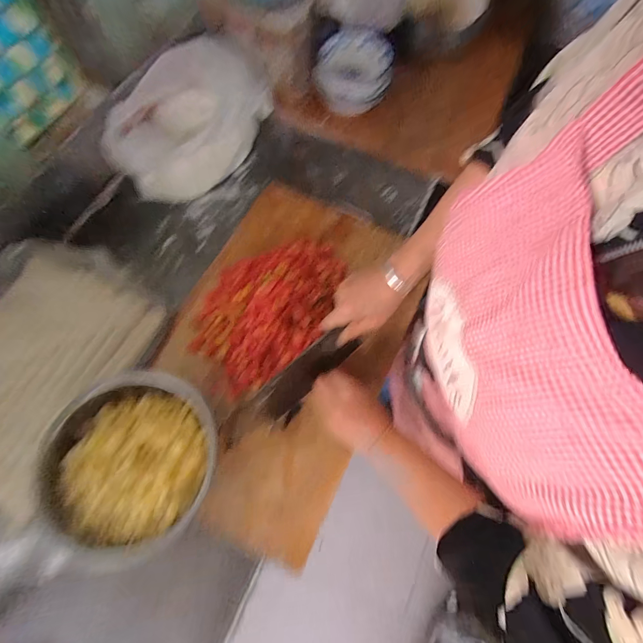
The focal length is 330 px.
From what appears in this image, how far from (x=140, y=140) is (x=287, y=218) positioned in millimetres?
308

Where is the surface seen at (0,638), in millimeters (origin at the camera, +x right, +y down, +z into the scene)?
(-421, 416, 429)

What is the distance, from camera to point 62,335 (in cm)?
51.3

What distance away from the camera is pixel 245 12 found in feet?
2.154

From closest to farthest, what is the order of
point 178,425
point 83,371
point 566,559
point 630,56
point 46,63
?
point 630,56
point 566,559
point 178,425
point 83,371
point 46,63

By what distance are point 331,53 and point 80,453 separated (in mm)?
860

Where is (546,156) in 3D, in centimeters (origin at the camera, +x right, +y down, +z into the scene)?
(15.5, -11.3, 22.5)

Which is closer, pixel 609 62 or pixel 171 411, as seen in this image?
pixel 609 62

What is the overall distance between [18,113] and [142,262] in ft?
1.176

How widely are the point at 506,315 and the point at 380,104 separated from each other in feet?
2.317

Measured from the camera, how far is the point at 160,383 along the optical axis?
46.5 cm

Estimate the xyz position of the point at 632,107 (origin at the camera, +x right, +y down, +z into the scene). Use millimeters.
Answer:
(176, -121, 185)

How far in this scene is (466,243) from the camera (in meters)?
0.275

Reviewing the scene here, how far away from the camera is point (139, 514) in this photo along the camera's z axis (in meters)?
0.410

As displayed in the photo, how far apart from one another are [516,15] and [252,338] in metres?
1.019

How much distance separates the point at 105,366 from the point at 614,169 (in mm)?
632

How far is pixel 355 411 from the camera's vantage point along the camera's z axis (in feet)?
1.414

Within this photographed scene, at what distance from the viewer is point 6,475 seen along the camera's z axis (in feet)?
1.478

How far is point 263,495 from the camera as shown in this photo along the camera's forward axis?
473 mm

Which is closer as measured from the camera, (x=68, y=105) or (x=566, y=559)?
(x=566, y=559)

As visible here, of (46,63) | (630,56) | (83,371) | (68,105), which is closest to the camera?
(630,56)

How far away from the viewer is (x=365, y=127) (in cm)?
76.5

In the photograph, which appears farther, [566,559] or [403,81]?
[403,81]
